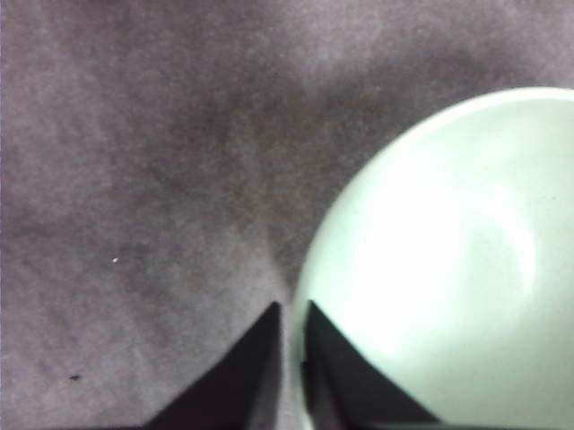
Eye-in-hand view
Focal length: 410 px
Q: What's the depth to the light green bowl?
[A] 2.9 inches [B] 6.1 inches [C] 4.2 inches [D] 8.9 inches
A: B
